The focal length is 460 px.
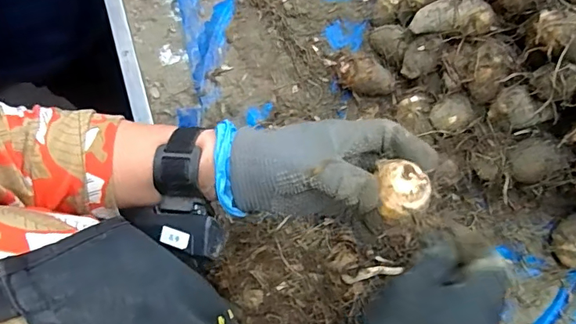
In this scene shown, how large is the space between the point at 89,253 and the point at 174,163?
0.348 feet

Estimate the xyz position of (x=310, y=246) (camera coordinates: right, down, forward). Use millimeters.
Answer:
(23, 86, 464)

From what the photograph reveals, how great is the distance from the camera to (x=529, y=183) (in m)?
0.461

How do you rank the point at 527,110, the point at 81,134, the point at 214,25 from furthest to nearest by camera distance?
the point at 214,25 → the point at 527,110 → the point at 81,134

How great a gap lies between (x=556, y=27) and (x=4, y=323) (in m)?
0.440

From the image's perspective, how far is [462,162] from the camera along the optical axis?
47.9 centimetres

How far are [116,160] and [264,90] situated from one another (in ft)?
0.788

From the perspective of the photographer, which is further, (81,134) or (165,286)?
(81,134)

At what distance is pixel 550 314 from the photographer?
0.479 metres

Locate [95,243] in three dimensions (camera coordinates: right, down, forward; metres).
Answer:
(-0.106, 0.045, 0.254)

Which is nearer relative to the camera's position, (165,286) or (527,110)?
(165,286)

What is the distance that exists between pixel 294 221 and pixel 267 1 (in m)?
0.273

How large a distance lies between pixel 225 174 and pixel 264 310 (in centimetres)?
17.6

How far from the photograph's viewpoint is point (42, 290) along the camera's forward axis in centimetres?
21.0

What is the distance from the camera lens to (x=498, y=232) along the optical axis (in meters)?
0.503

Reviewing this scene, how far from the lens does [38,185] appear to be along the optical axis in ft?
1.093

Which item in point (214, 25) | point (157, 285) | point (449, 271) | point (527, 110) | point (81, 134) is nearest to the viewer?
point (157, 285)

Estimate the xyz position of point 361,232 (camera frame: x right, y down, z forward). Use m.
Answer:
(0.074, 0.071, 0.460)

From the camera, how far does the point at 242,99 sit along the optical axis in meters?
0.543

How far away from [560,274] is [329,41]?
371mm

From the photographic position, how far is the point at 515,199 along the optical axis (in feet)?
1.642

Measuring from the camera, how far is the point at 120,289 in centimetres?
24.0

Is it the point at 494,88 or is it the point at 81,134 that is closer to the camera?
the point at 81,134
